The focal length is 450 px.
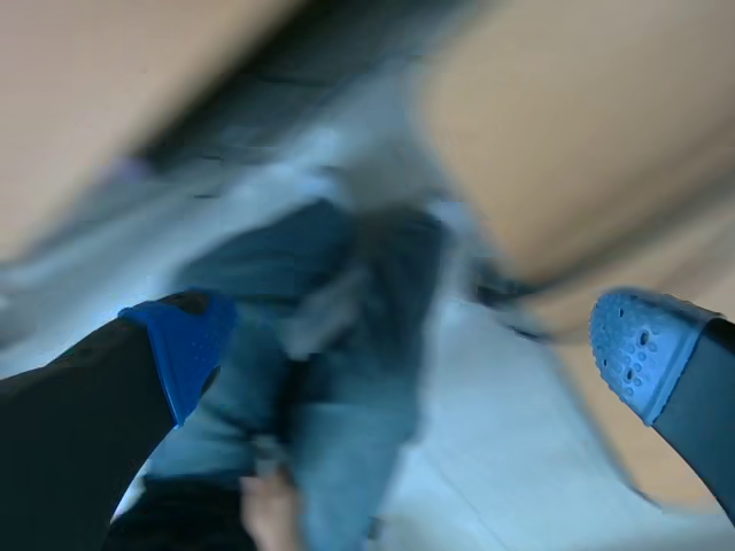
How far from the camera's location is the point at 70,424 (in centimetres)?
6.8

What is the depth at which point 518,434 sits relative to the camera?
50.76 inches

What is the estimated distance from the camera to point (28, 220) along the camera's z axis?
1.418ft

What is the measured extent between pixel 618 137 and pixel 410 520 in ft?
5.095

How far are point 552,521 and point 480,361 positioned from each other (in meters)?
0.673

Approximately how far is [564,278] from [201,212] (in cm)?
106.8

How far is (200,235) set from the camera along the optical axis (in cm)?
122.5

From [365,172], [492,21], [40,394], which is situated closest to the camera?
[40,394]

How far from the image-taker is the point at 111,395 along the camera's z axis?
0.252ft

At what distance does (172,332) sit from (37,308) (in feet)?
5.337

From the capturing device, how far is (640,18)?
0.847 feet

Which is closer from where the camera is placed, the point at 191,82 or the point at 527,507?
the point at 191,82

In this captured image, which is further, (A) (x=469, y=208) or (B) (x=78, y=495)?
(A) (x=469, y=208)

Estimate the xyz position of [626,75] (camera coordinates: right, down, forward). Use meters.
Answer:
(0.155, -0.127, 0.272)

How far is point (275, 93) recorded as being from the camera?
20.67 inches

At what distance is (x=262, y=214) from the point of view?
3.834 ft

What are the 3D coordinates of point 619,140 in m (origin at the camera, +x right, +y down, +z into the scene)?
(0.160, -0.093, 0.289)

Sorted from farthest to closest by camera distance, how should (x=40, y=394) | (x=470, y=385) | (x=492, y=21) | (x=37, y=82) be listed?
(x=470, y=385) > (x=37, y=82) > (x=492, y=21) > (x=40, y=394)

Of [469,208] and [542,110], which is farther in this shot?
[469,208]

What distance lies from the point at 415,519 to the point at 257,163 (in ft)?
4.141

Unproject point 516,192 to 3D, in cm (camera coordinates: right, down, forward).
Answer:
(10.2, -6.5, 31.7)

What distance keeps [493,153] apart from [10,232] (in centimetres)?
46.2

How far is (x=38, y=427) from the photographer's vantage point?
0.062 metres
